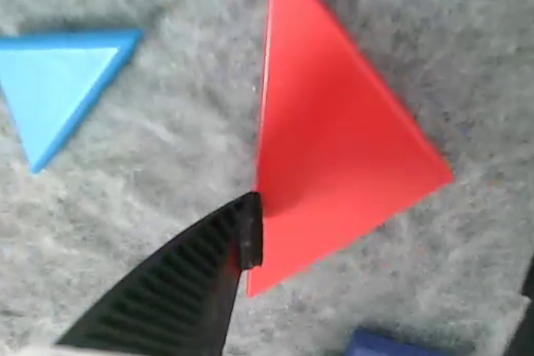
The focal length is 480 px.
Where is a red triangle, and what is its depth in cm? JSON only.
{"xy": [334, 127], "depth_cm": 11.5}
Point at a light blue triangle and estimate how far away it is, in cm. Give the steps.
Pixel: (54, 81)
Endpoints: (8, 108), (123, 65)
Apparent size = sqrt((123 - 8)^2 + (108 - 65)^2) = 123 px
Physical size: about 2.9 cm
Depth = focal length * physical size / apparent size = 480 * 2.9 / 123 = 11.3 cm
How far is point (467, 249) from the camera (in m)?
0.139
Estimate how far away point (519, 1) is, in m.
0.107
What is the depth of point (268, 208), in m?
0.129
